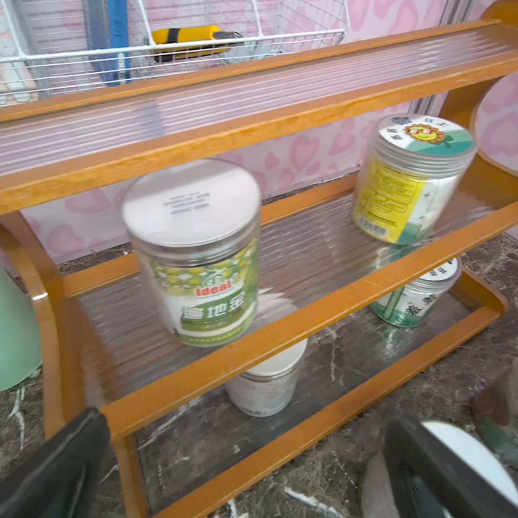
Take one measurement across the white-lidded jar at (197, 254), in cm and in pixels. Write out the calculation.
Actual span ≈ 7.1 cm
Opposite edges: (143, 273), (258, 234)
Apparent span = sqrt((258 - 143)^2 + (273 - 234)^2) = 121 px
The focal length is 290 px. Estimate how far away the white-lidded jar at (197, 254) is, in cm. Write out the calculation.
Distance = focal length * actual span / apparent span = 290 * 7.1 / 121 = 17.0 cm
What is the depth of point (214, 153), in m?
0.138
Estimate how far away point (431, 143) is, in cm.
23.6
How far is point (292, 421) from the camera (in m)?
0.323
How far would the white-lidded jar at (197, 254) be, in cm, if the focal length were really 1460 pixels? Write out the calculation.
Distance = focal length * actual span / apparent span = 1460 * 7.1 / 121 = 85.7 cm
